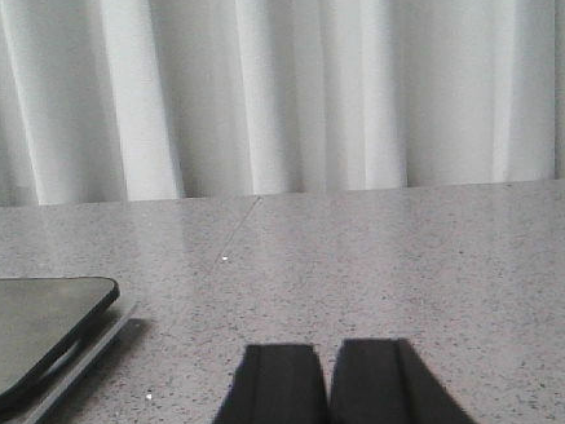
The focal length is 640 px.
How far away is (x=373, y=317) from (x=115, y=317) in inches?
6.29

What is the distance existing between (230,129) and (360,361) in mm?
647

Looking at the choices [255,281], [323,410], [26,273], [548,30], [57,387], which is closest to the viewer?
[323,410]

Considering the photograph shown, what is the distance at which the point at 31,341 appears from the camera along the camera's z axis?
13.27 inches

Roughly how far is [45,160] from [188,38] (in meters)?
0.220

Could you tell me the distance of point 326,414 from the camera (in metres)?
0.091

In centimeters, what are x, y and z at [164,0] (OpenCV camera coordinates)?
(-12.5, -22.6, 69.4)

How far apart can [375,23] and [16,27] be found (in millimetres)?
385

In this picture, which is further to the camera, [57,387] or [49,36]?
[49,36]

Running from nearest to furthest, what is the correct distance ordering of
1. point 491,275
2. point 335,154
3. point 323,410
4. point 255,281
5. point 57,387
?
point 323,410
point 57,387
point 491,275
point 255,281
point 335,154

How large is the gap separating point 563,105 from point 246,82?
13.43 inches

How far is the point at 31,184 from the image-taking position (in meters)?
0.791

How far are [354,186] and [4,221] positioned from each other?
1.266 ft

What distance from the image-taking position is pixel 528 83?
657mm

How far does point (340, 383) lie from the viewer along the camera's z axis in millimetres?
96

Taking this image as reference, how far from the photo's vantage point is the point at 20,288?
41.0 cm

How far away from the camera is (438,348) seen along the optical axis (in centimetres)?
36.2

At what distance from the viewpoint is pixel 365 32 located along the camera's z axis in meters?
0.664

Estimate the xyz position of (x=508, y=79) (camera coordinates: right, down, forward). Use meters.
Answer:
(0.236, -0.138, 0.657)

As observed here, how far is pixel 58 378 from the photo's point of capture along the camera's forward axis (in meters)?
0.326

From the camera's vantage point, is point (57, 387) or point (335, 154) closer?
point (57, 387)

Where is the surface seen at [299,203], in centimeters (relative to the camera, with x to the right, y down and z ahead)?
(1.8, -0.9, 68.1)

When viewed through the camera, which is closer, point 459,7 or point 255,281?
point 255,281
